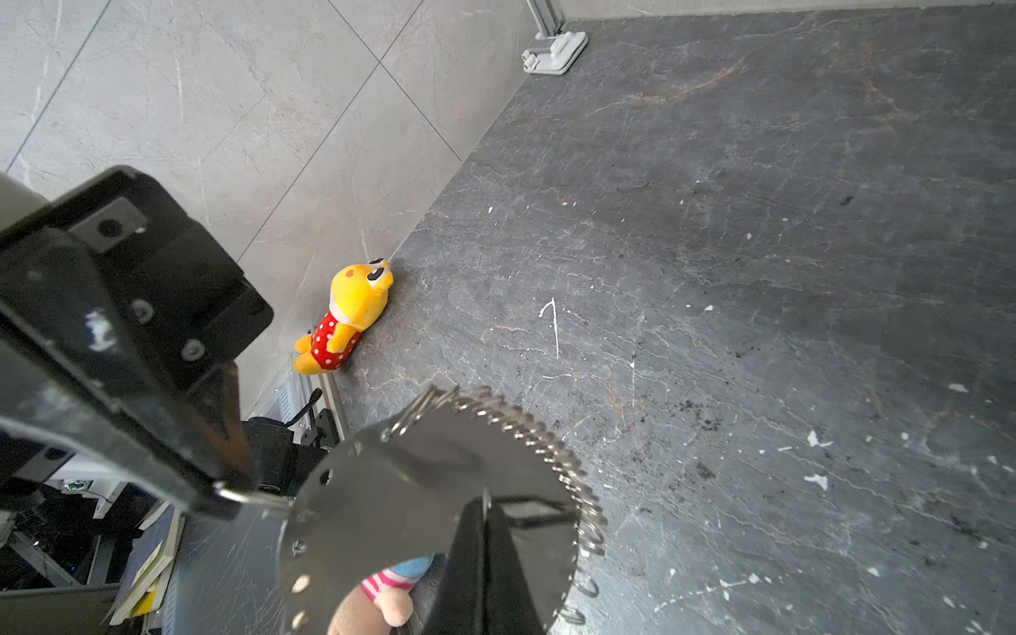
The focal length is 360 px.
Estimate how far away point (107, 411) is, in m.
0.083
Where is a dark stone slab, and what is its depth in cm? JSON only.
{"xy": [749, 194], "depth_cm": 32.3}
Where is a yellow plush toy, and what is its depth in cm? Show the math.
Location: (357, 300)
Endpoints: (311, 374), (378, 259)
Span in the image = sqrt((378 - 311)^2 + (374 - 259)^2) = 133 px
Actual span ≈ 20.4 cm
Depth = focal length * actual span / span in the image = 360 * 20.4 / 133 = 55.2 cm
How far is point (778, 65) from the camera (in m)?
0.355
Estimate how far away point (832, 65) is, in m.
0.324
